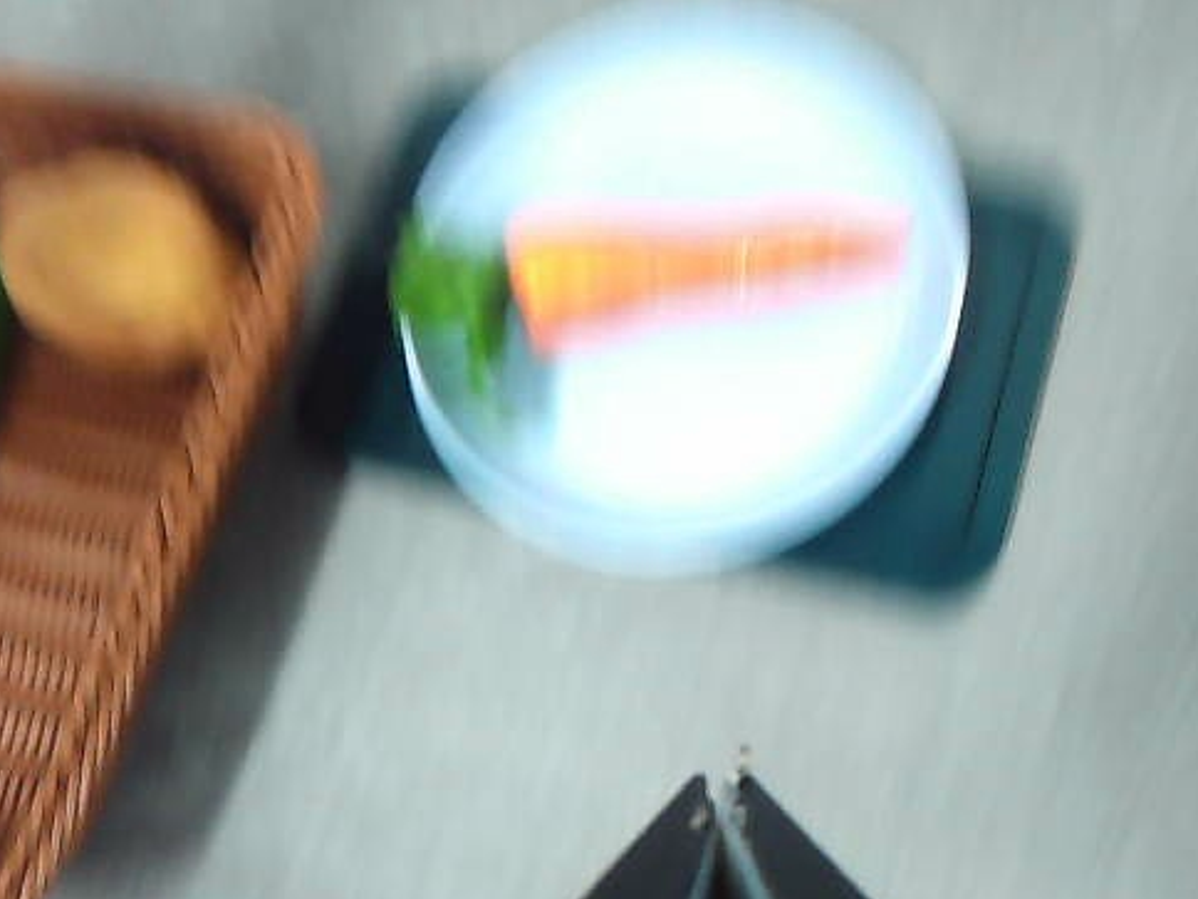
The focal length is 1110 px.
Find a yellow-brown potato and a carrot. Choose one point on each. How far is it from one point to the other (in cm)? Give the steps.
Yellow-brown potato: at (115, 258), depth ≈ 37.1 cm
Carrot: at (582, 276), depth ≈ 37.4 cm
Offset across the image ≈ 15.4 cm
Depth offset = 37.4 - 37.1 = 0.3 cm
Straight-line distance = √(offset across the image² + depth offset²) = √(15.4² + 0.3²) = 15.4 cm
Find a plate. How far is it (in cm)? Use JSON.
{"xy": [681, 444], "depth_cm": 39.4}
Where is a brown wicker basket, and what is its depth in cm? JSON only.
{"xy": [65, 553], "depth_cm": 40.6}
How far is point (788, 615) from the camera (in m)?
0.383
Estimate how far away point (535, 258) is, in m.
0.372
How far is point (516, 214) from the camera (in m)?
0.410
